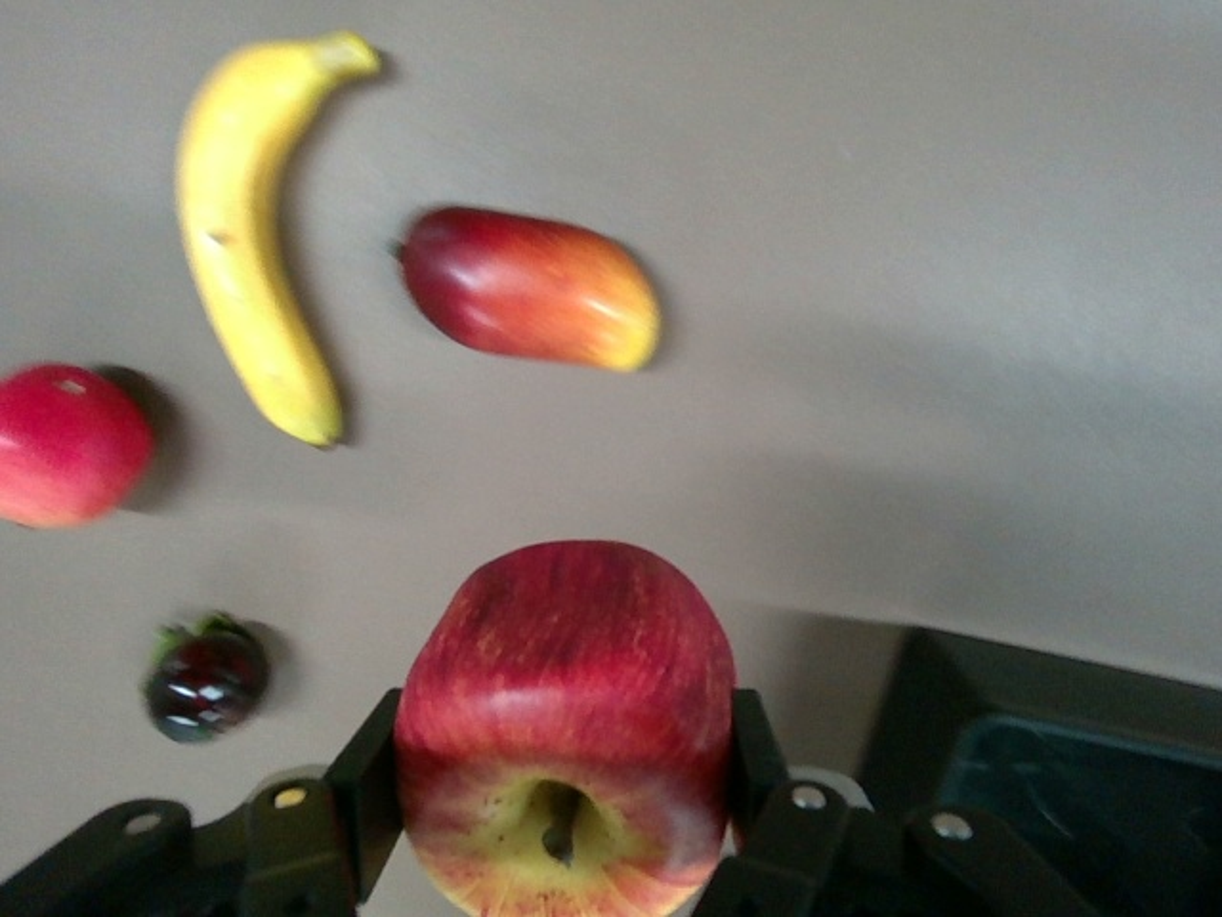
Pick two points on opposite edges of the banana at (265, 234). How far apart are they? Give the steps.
True size: about 16.0 cm
Edge pixels: (249, 394), (285, 43)
Apparent size = sqrt((285 - 249)^2 + (394 - 43)^2) = 353 px
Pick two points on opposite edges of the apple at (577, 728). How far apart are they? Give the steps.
True size: about 6.2 cm
Edge pixels: (396, 728), (730, 728)
Apparent size = 730 - 396 = 334 px
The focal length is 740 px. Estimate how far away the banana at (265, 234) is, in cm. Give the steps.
Distance from the camera = focal length * true size / apparent size = 740 * 16.0 / 353 = 33.5 cm
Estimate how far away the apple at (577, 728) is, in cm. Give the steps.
Distance from the camera = focal length * true size / apparent size = 740 * 6.2 / 334 = 13.7 cm
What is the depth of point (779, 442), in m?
0.38
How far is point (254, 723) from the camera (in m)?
0.44
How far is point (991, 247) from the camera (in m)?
0.35
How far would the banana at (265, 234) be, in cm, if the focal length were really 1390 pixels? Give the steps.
Distance from the camera = focal length * true size / apparent size = 1390 * 16.0 / 353 = 63.0 cm
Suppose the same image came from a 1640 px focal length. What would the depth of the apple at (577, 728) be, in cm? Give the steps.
Distance from the camera = focal length * true size / apparent size = 1640 * 6.2 / 334 = 30.4 cm
